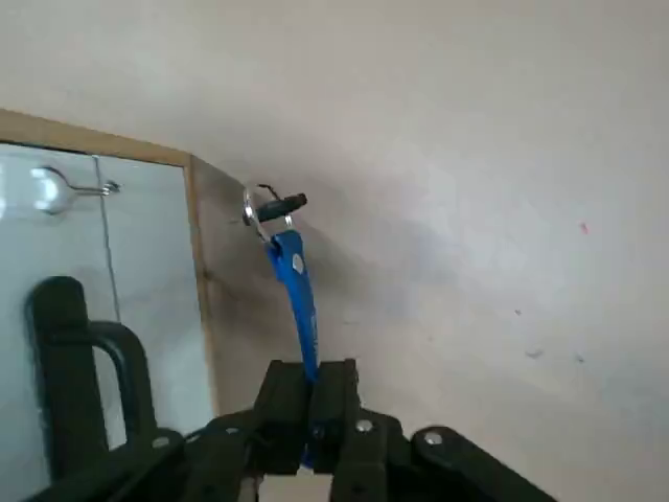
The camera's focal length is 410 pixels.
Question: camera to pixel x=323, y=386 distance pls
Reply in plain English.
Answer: Roughly 0.12 metres from the viewpoint.

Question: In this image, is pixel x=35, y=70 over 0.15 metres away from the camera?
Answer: yes

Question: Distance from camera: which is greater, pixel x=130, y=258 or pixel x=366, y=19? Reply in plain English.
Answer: I'd go with pixel x=366, y=19.

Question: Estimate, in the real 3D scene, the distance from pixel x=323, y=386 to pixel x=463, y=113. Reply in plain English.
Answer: Straight line: 0.24 metres.

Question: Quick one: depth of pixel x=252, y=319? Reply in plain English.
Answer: Depth: 0.33 metres.

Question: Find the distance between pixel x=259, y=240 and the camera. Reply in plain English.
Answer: 0.32 metres from the camera.

